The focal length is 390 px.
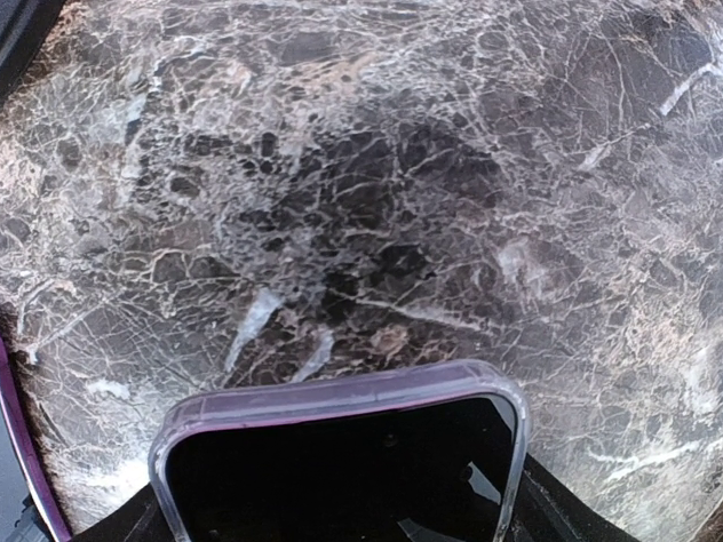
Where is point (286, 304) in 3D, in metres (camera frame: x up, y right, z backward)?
(-0.008, -0.017, -0.090)

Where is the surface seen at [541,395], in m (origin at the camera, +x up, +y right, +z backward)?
(-0.033, 0.049, -0.095)

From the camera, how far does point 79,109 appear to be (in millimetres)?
83

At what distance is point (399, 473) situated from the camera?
0.235 feet

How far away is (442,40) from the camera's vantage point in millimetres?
85

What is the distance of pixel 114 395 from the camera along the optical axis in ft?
0.300

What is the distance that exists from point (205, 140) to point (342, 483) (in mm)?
82

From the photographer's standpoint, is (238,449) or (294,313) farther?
(294,313)

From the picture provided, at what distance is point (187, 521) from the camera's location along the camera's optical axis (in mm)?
64

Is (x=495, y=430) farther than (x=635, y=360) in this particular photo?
No

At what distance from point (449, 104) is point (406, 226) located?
0.032m

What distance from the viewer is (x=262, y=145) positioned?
8.6cm

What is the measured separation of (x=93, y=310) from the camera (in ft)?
0.291

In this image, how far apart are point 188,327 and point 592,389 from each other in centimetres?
11.1

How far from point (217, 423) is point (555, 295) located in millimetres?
83

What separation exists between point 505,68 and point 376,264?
0.197 feet

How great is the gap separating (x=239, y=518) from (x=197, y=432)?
2.3 centimetres

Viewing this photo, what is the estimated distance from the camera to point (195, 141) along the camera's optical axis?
0.086 m

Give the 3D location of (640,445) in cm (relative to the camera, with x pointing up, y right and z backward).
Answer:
(-5.8, 9.3, -9.9)

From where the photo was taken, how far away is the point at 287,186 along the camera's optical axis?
8.8cm

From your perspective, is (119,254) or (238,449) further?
(119,254)
